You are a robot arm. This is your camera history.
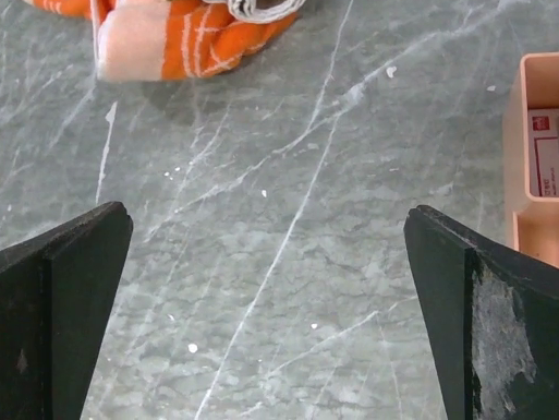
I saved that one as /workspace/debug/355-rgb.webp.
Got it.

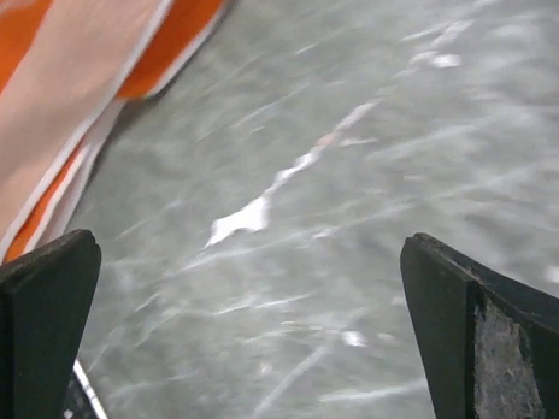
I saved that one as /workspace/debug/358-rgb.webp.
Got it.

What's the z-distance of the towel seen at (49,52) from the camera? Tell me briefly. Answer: About 27.1 cm from the camera.
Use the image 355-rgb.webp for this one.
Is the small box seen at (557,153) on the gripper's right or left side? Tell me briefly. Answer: Right.
